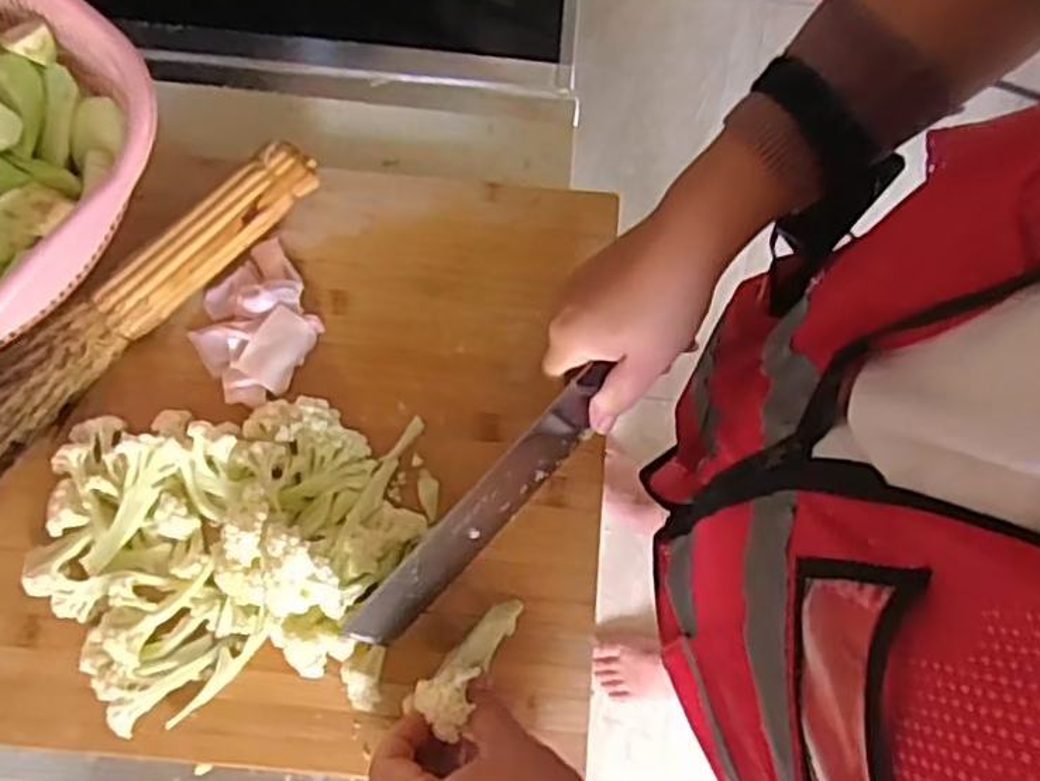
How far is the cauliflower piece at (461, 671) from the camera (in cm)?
49.1
